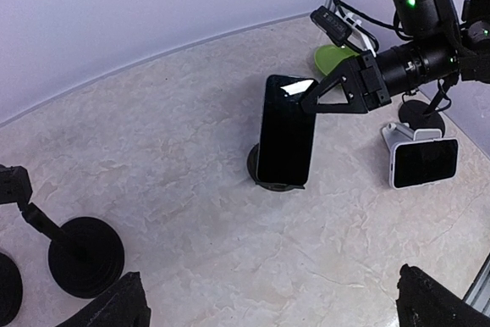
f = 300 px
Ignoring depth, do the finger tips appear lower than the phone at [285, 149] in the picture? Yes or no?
Yes.
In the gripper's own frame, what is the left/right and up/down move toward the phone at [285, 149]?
0.023 m to the right, 0.096 m down.
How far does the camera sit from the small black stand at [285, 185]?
About 0.432 m.
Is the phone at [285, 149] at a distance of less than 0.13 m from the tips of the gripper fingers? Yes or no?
No.
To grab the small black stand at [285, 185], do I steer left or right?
Right.
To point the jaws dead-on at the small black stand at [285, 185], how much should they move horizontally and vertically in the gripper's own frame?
0.025 m to the right, 0.160 m down.
